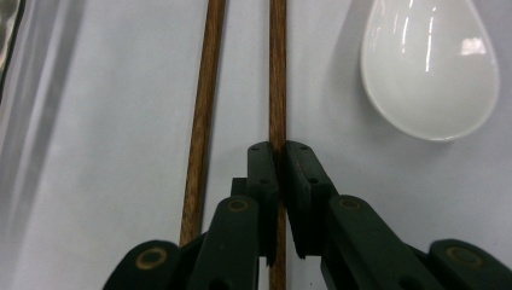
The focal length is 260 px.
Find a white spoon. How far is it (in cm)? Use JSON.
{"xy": [430, 67], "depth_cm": 9.6}
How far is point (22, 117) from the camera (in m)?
0.12
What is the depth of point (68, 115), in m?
0.12
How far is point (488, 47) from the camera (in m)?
0.09
